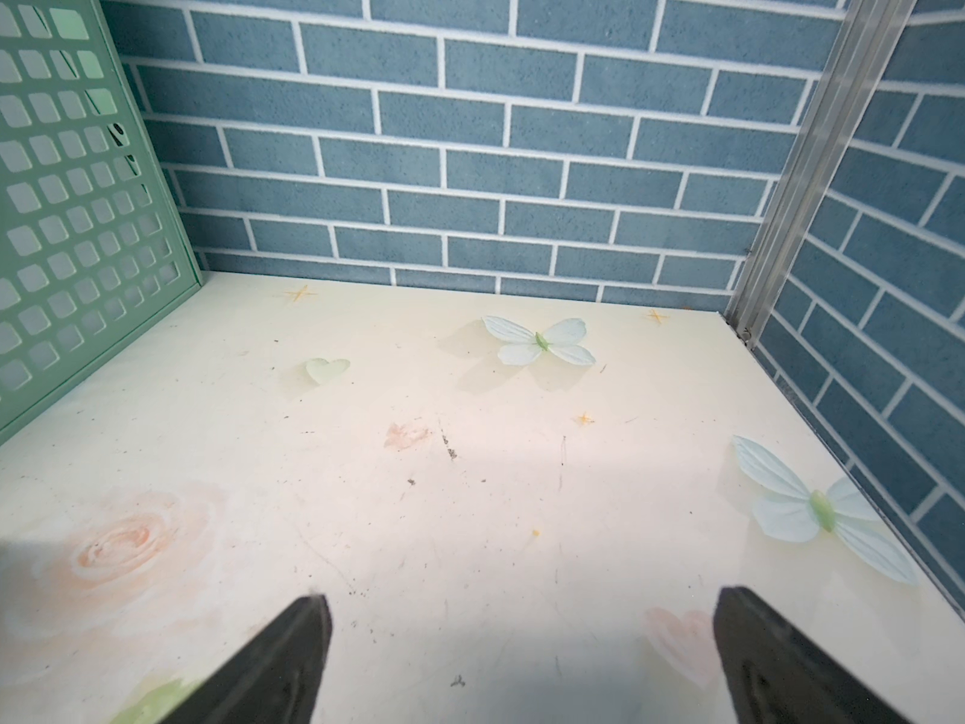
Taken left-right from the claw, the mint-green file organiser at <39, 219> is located 30.9 cm to the left.
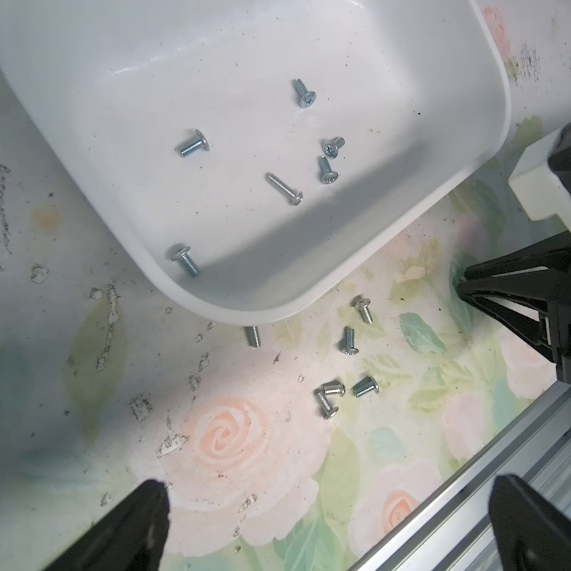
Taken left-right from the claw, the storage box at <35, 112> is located 10.1 cm to the left.
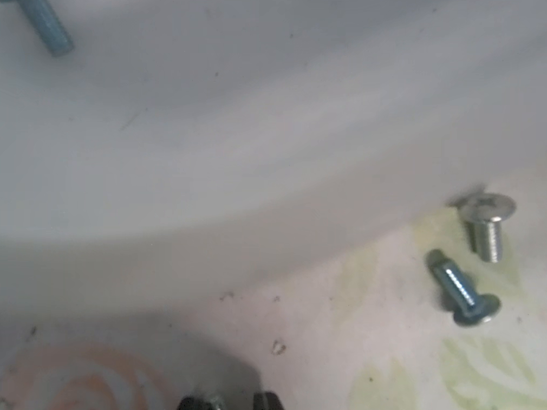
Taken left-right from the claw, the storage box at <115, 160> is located 2.8 cm to the left.
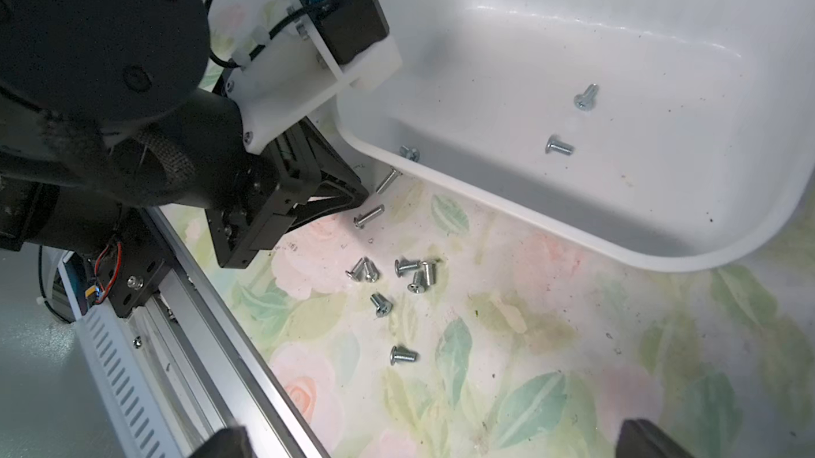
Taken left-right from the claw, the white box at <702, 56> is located 17.0 cm to the right.
